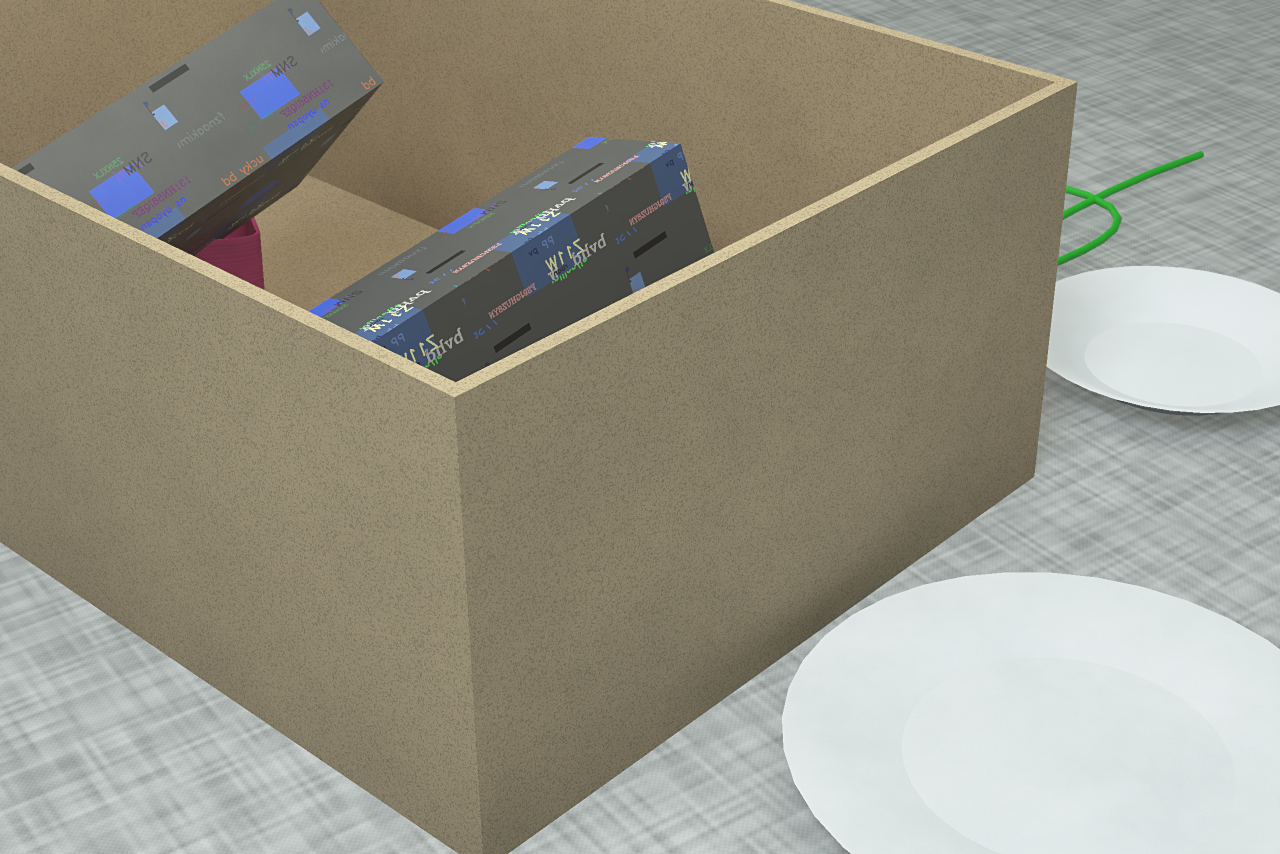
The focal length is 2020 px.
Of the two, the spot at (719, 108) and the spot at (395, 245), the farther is the spot at (395, 245).
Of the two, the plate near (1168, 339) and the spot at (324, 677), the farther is the plate near (1168, 339).
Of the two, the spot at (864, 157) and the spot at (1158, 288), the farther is the spot at (1158, 288).
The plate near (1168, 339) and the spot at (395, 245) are 48.7 cm apart.
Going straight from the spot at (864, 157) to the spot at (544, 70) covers 23.5 cm.
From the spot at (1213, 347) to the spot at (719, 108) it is 32.5 cm.
